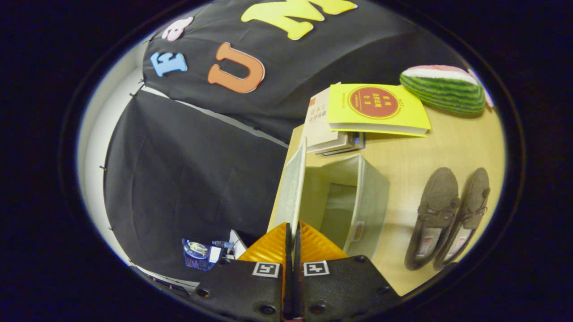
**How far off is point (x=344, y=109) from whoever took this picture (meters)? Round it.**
Point (x=344, y=109) sits about 0.33 meters away.

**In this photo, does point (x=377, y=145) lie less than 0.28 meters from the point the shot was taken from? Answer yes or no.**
No

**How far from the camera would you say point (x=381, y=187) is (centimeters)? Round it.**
It's about 26 centimeters away.

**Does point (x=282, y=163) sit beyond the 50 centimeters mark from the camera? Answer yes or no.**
Yes

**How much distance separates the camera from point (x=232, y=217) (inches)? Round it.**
Estimated at 43 inches.

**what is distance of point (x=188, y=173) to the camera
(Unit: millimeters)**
Estimated at 906 millimeters.

